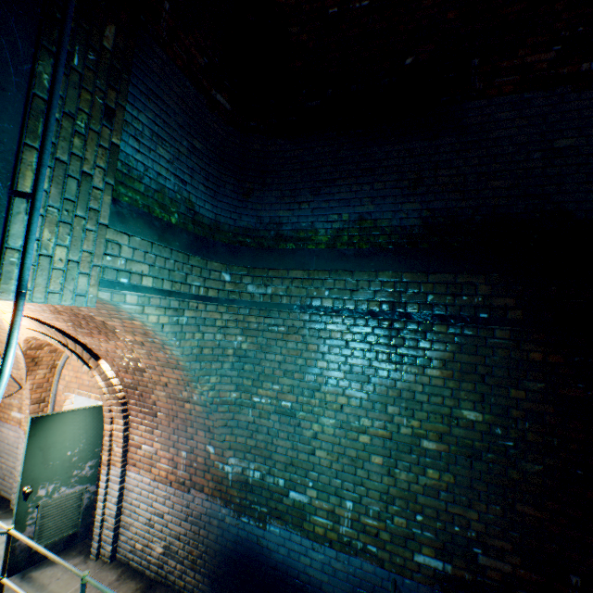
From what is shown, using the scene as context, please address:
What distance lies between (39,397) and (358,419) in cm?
572

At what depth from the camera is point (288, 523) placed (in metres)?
3.55

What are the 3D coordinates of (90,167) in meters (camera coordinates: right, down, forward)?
(-1.61, -1.01, 2.32)

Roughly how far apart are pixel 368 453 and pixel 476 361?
5.00 feet

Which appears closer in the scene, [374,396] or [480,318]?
[480,318]

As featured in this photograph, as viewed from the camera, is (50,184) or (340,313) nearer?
(50,184)

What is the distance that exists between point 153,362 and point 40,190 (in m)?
2.76

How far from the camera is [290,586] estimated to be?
346 centimetres

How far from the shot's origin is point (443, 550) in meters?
2.94

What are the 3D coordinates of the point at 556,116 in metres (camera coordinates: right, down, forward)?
(2.61, -1.81, 2.98)

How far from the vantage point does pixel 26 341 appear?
15.5ft

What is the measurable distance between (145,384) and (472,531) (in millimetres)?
4208

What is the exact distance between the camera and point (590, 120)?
2871mm

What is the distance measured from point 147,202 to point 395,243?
2.70 m

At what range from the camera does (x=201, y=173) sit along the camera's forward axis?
364cm

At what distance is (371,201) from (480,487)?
10.6 ft

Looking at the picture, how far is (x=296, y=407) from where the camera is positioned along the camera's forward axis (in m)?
3.67

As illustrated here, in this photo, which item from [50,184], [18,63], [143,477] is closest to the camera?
[18,63]

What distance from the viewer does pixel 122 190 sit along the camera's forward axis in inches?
107

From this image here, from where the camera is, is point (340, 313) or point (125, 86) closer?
point (125, 86)

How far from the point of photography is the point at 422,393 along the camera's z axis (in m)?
3.17

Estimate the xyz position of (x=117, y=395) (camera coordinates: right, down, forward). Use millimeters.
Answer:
(-2655, 1461, 4391)

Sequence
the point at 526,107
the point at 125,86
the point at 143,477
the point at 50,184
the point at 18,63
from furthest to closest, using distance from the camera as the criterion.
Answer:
the point at 143,477 → the point at 526,107 → the point at 125,86 → the point at 50,184 → the point at 18,63
